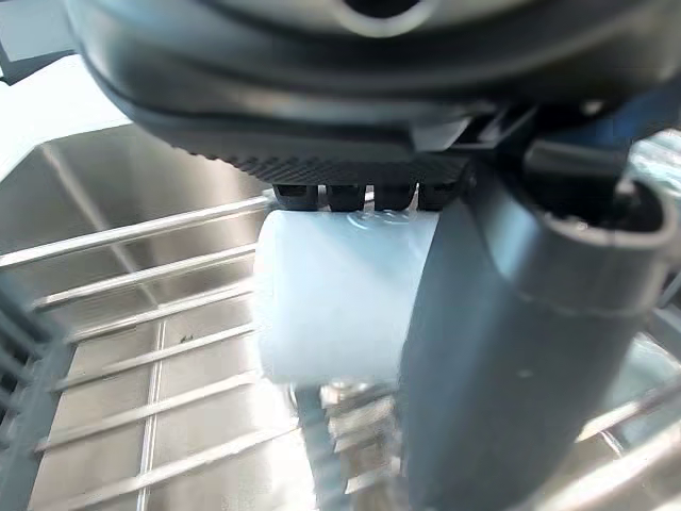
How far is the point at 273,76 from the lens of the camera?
0.043 metres

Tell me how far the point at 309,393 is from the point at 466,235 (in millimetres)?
71

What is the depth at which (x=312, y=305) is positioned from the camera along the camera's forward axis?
0.085m

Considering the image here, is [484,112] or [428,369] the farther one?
[428,369]

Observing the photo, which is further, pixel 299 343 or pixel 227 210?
pixel 227 210

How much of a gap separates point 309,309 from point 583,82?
0.230ft

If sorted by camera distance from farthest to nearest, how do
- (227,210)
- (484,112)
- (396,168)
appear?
(227,210), (396,168), (484,112)

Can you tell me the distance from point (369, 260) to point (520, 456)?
5.6 cm

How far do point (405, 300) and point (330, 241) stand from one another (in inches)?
1.09

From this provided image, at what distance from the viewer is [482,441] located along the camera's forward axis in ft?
0.205

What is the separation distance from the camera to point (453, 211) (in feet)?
0.210

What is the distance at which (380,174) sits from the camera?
73 mm

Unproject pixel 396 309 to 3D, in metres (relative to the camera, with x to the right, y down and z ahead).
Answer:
(0.011, 0.010, 0.086)

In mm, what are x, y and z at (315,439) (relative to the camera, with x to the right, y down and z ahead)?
(-17, 73, 139)

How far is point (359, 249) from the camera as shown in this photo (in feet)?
0.302

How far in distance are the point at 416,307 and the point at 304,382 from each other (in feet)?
0.123

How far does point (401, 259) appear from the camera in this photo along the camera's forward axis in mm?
90

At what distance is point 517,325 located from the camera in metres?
0.050

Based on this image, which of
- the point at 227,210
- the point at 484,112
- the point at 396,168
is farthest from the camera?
the point at 227,210

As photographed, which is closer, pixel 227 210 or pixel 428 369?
pixel 428 369

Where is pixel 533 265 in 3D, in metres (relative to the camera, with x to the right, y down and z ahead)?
(0.025, -0.001, 0.045)

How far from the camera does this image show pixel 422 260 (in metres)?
0.090
